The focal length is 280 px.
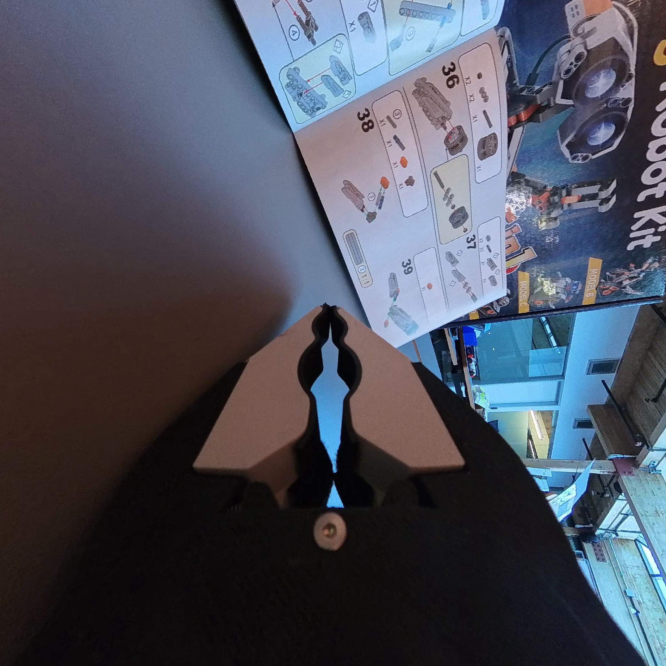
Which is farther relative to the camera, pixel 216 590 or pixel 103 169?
pixel 103 169

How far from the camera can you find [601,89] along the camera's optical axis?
162mm

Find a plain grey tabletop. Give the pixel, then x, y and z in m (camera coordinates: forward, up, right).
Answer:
(143, 178), at (0.084, 0.045, -0.055)

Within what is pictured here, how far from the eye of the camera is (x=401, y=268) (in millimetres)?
219

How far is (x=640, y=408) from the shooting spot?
4.250 m

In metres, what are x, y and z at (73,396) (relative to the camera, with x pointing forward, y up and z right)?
(0.062, -0.014, -0.056)

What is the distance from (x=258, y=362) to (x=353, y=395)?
0.035 m

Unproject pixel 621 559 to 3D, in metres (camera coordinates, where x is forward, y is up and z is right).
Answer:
(4.835, -3.892, 4.964)

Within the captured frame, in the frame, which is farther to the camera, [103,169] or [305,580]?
[103,169]

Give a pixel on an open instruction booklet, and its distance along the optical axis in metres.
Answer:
[417,160], 0.180 metres

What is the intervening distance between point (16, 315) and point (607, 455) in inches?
263.61

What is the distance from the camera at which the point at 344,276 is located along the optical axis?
21.8cm

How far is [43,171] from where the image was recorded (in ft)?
0.207

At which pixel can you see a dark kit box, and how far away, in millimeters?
(589, 149), 179 millimeters

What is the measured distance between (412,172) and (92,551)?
0.710ft

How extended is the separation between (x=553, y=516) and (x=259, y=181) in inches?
6.14

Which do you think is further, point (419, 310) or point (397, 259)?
point (419, 310)

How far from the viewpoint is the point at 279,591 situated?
0.043 meters

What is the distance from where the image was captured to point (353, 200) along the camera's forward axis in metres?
0.186

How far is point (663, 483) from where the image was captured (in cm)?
397.7
